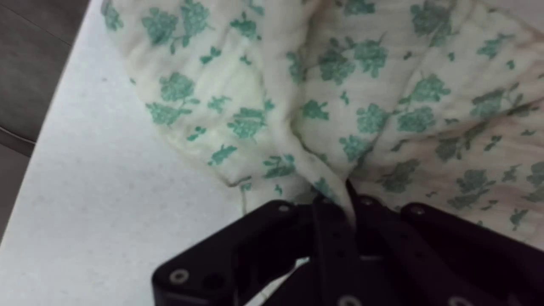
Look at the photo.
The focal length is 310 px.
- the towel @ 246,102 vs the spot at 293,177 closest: The towel @ 246,102.
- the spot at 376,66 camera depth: 14.1 centimetres.
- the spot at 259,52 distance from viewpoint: 12.9 centimetres.
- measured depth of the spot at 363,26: 13.5 centimetres.
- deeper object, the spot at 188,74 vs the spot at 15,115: The spot at 15,115.
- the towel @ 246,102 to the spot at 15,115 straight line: 130.2 centimetres.
